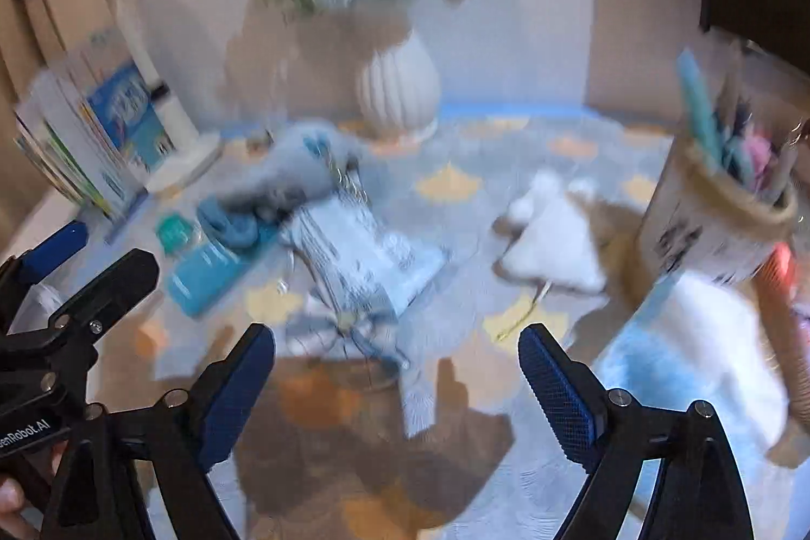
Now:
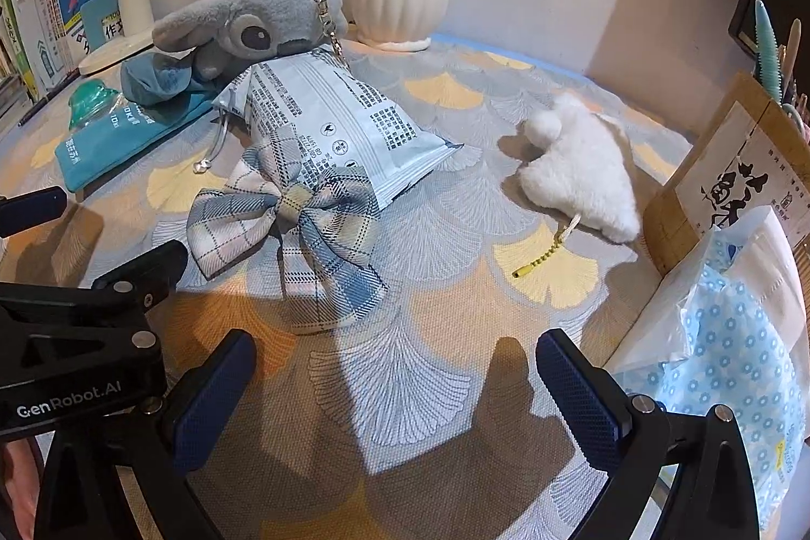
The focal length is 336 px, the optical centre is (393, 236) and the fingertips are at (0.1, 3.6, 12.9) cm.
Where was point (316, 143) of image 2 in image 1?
[352, 278]
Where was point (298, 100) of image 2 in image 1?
[335, 245]
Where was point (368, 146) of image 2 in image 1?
[387, 272]
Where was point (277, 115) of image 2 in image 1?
[324, 258]
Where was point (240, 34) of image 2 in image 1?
[282, 193]
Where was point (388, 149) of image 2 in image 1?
[401, 271]
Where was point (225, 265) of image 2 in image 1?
[313, 359]
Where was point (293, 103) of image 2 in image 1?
[333, 248]
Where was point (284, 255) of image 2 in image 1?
[347, 351]
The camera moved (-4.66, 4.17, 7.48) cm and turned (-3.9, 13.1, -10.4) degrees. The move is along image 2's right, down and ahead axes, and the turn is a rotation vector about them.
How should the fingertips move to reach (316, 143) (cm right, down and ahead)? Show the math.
In image 1: (352, 278)
Lens distortion: small
Corrected for the turn = (352, 278) rotated by (3.9, -13.1, 10.4) degrees = (266, 241)
Disparity in y = 241 - 143 = 98 px
Pixels from centre = 241 - 236 = 5 px
Depth = (focal length * move down - pixels from centre * move ahead) / disparity = (336 * 4.17 - 5 * 7.48) / 98 = (1401.12 - 37.4) / 98 = 1363.72 / 98 = 13.9 cm
Right of the camera ≈ -3.3 cm
Down from the camera ≈ -4.0 cm
Offset = (right, down, depth) - fingertips = (-3.3, -4.0, 13.9) - (0.1, 3.6, 12.9) = (-3.4, -7.6, 1.0) cm
Between the fingers? no
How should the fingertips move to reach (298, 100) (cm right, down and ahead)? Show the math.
In image 1: (335, 245)
Lens distortion: too large to triangulate
Depth by eye ≈ 14.1 cm
Right of the camera ≈ -4.4 cm
Down from the camera ≈ -6.3 cm
Offset = (right, down, depth) - fingertips = (-4.4, -6.3, 14.1) - (0.1, 3.6, 12.9) = (-4.5, -9.9, 1.2) cm
Between the fingers? no
